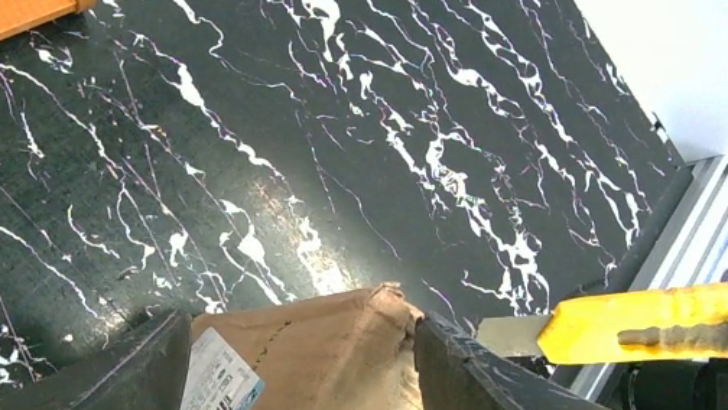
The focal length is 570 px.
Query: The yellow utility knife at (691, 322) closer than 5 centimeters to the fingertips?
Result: no
